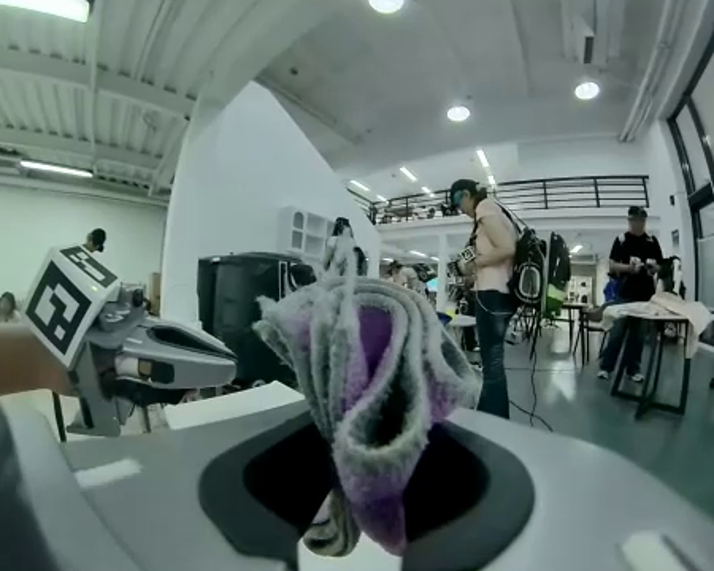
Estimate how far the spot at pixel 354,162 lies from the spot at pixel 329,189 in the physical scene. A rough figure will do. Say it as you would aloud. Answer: five hundred four centimetres
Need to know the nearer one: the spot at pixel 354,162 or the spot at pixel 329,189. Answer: the spot at pixel 329,189
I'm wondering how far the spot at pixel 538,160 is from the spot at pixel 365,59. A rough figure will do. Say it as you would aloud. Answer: four hundred ninety-six centimetres
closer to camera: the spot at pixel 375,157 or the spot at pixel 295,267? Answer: the spot at pixel 295,267
